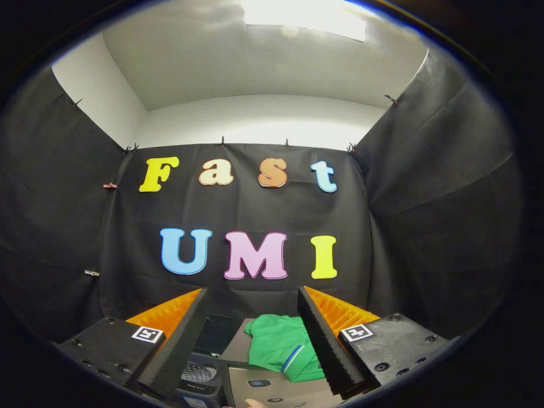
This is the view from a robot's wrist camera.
Question: Work out whether pixel column 208, row 149 or pixel column 271, row 238 is the more distant one.
Answer: Pixel column 208, row 149 is the more distant one.

Question: Find the depth of pixel column 373, row 180.
Answer: Maybe 1.184 m.

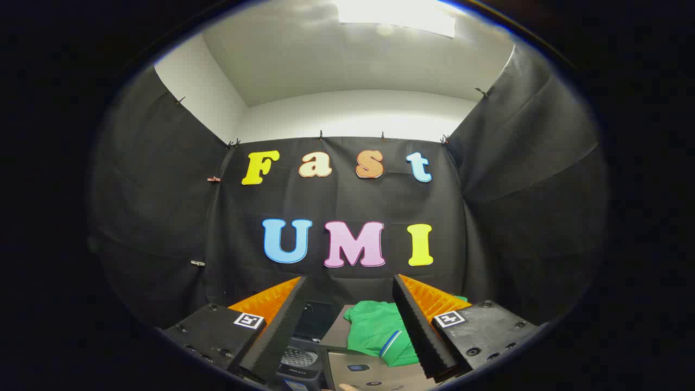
Question: Work out whether pixel column 244, row 262 or pixel column 494, row 245 is the more distant one.
Answer: Pixel column 244, row 262 is the more distant one.

Question: Find the depth of pixel column 307, row 232.
Answer: Maybe 1.046 m.

